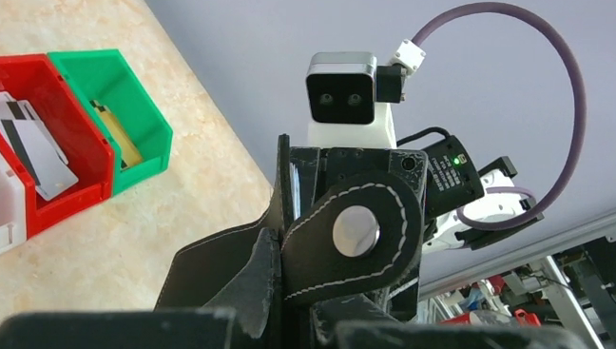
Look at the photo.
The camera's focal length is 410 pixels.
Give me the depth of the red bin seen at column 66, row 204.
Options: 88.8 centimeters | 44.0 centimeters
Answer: 44.0 centimeters
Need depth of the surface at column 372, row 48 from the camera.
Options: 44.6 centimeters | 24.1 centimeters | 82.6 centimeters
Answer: 82.6 centimeters
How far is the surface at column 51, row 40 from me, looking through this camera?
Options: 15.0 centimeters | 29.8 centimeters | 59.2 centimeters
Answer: 59.2 centimeters
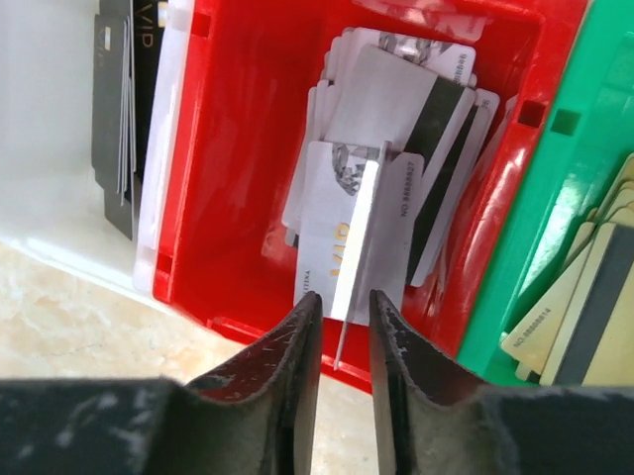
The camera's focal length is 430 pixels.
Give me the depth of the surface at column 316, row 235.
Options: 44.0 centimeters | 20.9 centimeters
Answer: 20.9 centimeters
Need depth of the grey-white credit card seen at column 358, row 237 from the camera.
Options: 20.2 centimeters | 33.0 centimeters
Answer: 20.2 centimeters
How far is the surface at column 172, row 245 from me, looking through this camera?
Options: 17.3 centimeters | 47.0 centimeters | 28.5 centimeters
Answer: 17.3 centimeters
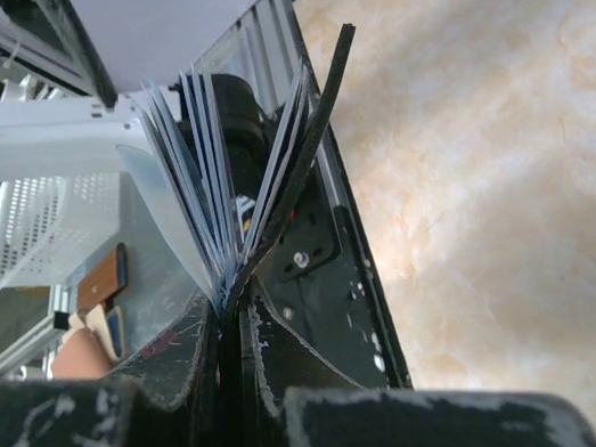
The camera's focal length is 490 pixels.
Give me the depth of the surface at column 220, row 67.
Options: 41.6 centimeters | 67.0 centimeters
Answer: 67.0 centimeters
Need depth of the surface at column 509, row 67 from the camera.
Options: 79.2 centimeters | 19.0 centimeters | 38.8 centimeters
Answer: 38.8 centimeters
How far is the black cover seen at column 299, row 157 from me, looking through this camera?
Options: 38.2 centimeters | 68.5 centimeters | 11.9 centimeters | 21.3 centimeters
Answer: 11.9 centimeters
